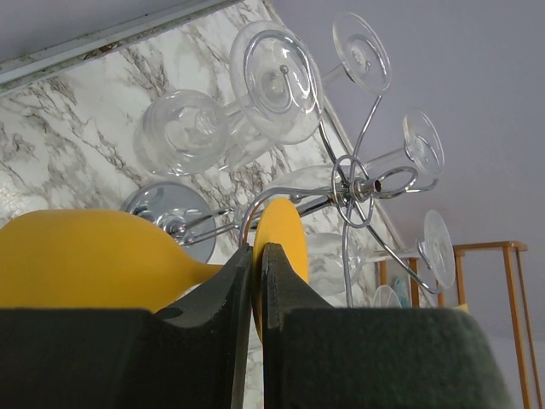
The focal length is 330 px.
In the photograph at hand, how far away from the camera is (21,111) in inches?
15.15

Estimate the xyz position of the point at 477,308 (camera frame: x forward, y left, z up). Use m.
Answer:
(0.986, -0.601, -0.295)

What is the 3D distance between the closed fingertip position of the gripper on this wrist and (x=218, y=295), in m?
0.063

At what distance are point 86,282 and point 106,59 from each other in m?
0.435

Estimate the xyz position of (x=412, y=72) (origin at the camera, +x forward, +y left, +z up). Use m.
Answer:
(0.680, -0.281, 0.279)

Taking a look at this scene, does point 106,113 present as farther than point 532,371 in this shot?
No

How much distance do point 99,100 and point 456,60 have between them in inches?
24.48

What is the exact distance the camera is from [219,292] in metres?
0.089

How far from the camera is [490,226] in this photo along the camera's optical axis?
2.626 ft

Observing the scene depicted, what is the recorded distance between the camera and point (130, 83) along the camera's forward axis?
48.0 centimetres

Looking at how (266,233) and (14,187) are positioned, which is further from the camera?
(14,187)

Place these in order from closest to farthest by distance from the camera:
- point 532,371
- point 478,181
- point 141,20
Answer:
point 141,20 → point 532,371 → point 478,181

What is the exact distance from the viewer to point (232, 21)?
25.12 inches

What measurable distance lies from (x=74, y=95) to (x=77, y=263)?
379mm

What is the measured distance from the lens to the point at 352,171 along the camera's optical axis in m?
0.258

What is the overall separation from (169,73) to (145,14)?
102 millimetres

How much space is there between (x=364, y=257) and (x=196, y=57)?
0.539 metres

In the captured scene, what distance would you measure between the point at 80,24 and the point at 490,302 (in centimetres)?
113.7

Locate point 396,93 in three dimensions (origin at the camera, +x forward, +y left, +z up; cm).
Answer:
(72.2, -26.3, 25.1)

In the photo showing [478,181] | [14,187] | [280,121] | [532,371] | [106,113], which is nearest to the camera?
[280,121]

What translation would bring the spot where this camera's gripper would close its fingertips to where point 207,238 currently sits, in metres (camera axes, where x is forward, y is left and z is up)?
(0.362, 0.097, -0.026)

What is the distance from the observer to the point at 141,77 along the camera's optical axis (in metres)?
0.493

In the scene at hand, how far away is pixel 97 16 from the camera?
45.4cm

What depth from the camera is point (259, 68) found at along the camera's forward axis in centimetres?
18.5

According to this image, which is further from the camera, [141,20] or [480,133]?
[480,133]

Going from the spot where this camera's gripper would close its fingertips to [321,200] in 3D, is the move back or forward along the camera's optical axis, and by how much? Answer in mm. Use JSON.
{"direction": "forward", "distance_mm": 112}

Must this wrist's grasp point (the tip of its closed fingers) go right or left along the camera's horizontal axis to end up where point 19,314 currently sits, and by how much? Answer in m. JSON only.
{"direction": "left", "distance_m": 0.019}
